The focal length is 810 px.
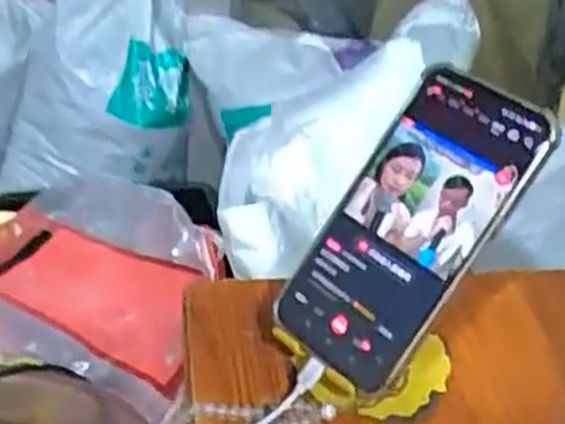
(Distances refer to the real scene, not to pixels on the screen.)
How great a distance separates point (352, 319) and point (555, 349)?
0.496ft

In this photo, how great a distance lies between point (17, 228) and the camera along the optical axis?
101.4 centimetres

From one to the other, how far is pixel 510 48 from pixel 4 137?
78.8 centimetres

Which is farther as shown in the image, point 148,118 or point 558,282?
point 148,118

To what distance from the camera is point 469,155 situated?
41.7 cm

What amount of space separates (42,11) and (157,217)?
1.697ft

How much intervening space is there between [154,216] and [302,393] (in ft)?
1.730

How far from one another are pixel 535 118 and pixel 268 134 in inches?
16.08

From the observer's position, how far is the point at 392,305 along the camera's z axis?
16.35 inches

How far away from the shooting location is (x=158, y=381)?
0.811 metres

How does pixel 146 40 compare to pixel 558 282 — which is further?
pixel 146 40

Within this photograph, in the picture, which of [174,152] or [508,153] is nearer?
[508,153]

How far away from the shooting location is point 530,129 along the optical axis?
40.4 centimetres

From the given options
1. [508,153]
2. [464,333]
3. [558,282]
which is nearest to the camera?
[508,153]

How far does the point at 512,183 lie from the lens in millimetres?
399

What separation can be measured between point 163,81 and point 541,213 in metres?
0.593

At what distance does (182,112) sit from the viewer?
3.696 ft

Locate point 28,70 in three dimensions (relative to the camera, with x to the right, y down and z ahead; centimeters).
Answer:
(-37.6, -21.0, 118.2)

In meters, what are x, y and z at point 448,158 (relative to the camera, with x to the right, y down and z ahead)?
(0.086, -0.028, 0.421)

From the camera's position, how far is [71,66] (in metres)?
1.134

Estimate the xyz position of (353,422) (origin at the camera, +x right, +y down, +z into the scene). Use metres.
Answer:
(0.039, 0.114, 0.440)

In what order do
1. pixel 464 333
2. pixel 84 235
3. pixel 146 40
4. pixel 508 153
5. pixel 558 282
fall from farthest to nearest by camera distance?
pixel 146 40 > pixel 84 235 > pixel 558 282 > pixel 464 333 > pixel 508 153

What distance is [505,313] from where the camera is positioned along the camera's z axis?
1.710ft
